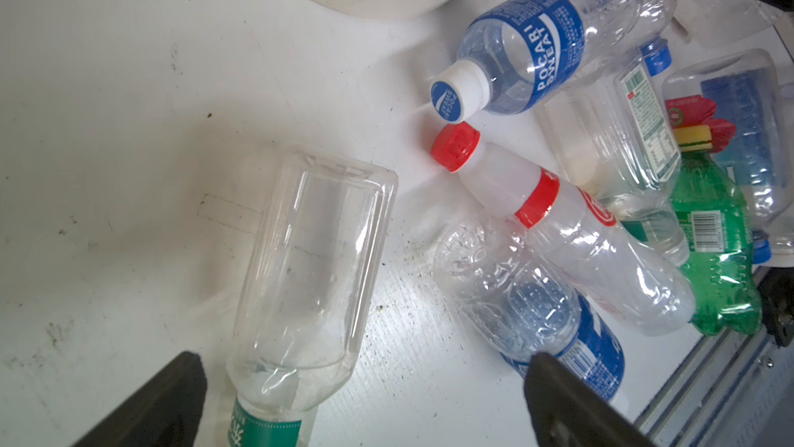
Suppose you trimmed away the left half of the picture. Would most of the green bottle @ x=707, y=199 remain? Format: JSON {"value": "yes"}
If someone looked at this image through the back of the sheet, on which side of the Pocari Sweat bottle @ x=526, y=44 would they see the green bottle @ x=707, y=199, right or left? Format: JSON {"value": "left"}
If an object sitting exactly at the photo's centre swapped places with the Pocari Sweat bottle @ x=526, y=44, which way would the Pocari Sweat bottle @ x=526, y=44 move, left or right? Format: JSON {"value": "left"}
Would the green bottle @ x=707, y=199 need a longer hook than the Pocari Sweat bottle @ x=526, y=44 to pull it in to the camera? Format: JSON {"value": "yes"}
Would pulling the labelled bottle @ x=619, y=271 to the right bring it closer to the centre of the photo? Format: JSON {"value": "no"}
